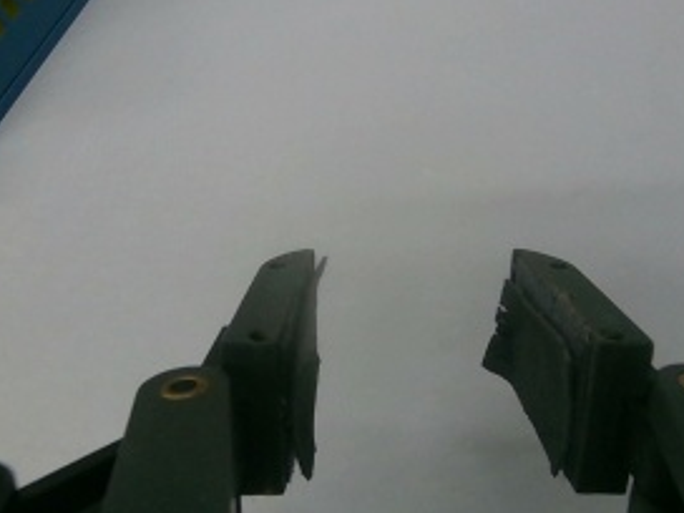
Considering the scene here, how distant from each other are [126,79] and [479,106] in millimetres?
187

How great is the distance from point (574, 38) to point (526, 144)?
0.05 meters

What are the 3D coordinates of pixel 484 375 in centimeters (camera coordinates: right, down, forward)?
(3.5, 3.0, 13.4)

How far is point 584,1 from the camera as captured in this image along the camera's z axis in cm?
20.1

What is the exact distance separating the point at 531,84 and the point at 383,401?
4.73 inches

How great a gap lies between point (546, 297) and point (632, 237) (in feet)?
0.24

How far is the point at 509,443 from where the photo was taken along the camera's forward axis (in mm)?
123

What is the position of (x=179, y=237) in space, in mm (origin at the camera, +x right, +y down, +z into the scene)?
(-59, -7, 201)

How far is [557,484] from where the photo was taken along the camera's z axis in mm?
115

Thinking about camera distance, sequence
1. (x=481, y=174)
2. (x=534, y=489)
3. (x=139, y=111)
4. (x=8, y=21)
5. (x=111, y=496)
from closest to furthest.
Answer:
(x=111, y=496)
(x=534, y=489)
(x=481, y=174)
(x=139, y=111)
(x=8, y=21)

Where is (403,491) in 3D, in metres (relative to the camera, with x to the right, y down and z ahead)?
(0.014, 0.054, 0.125)

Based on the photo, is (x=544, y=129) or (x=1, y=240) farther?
(x=1, y=240)

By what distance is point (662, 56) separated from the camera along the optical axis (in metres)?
0.17

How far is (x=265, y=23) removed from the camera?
0.27m

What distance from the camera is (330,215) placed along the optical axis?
18.2 centimetres

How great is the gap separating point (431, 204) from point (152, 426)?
0.12 m

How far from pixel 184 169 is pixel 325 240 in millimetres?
80

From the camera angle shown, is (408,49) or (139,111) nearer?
(408,49)

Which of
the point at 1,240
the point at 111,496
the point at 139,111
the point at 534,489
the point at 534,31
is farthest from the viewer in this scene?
the point at 139,111

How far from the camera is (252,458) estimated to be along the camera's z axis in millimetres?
74

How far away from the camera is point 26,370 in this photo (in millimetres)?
189

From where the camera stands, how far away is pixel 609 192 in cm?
15.1

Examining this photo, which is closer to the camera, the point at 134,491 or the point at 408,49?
the point at 134,491
